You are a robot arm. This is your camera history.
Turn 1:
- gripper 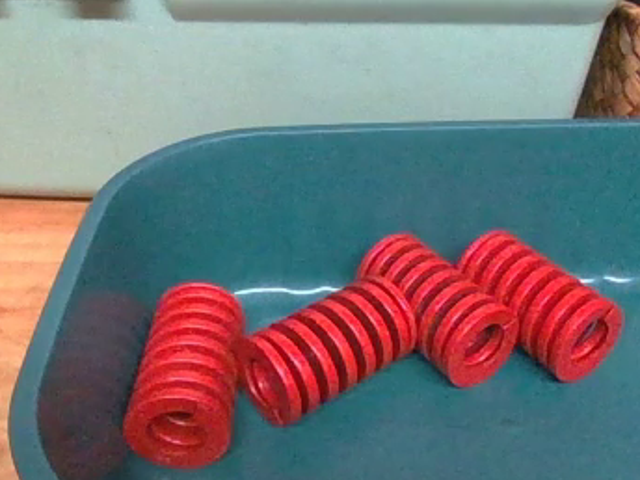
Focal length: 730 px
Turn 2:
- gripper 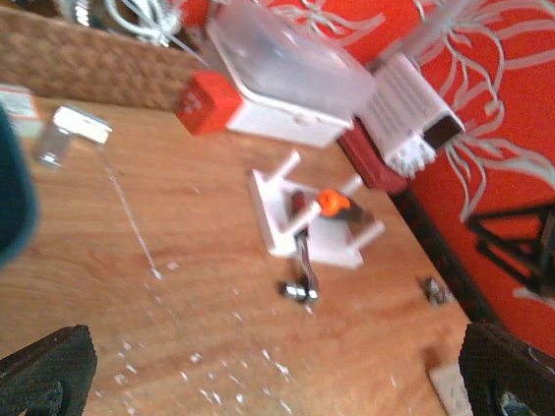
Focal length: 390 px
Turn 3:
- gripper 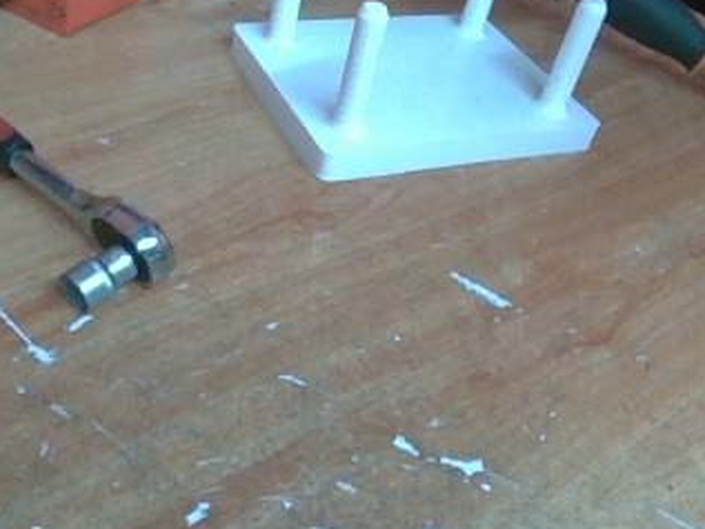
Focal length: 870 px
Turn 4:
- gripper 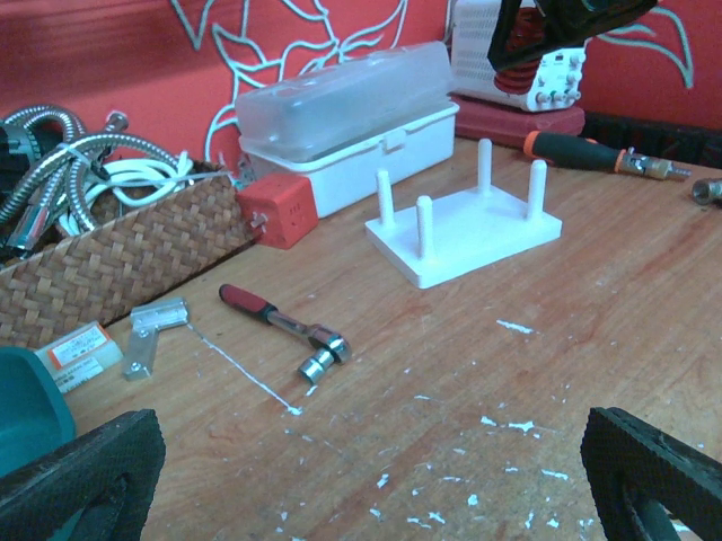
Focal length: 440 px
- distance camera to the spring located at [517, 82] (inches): 12.6
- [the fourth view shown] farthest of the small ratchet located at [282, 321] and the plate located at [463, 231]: plate
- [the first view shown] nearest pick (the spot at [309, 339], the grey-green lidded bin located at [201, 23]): spot at [309, 339]
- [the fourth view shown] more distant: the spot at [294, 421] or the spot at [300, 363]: spot at [300, 363]
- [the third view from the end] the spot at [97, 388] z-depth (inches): 9.9
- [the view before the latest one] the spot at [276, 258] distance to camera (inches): 13.5
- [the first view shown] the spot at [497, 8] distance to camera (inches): 10.0
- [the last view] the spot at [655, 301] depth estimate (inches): 13.2
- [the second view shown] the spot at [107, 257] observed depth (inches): 12.4
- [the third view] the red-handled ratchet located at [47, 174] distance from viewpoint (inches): 12.9
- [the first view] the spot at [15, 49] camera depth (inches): 11.1
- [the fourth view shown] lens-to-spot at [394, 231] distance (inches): 17.5
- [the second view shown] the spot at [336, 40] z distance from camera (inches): 29.6
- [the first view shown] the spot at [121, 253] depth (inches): 8.6
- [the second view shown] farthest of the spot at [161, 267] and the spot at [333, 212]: spot at [333, 212]
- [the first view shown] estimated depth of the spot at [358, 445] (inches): 8.5
